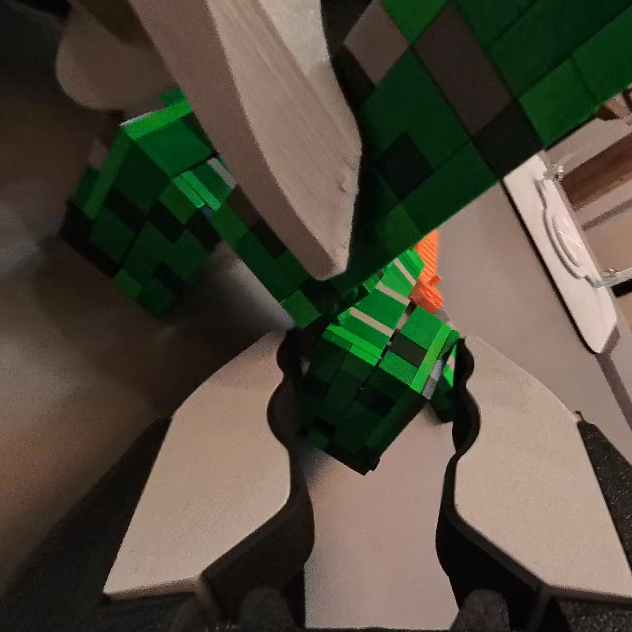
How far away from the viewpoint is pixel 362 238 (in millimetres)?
87

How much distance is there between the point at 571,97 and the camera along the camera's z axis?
0.060 meters

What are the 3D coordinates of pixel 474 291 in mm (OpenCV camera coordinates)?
(109, -15, 280)

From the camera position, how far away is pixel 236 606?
63 millimetres

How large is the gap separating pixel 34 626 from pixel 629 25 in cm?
10.9

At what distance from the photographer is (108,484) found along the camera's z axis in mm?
79

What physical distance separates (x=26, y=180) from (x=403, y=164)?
113 millimetres

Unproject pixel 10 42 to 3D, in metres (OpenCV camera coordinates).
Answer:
(-0.089, -0.080, 0.156)

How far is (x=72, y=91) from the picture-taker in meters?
0.106

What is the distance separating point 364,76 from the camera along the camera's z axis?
74 millimetres

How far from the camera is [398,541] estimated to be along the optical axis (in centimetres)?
15.6

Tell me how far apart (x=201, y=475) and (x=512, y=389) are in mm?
69

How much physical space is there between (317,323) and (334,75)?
0.061 meters

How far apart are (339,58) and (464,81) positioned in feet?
0.069

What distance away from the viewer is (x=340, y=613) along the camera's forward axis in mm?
130

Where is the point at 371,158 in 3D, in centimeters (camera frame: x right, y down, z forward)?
(1.1, -2.7, 7.9)

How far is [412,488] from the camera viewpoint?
0.173 meters

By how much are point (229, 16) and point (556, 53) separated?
0.144 ft
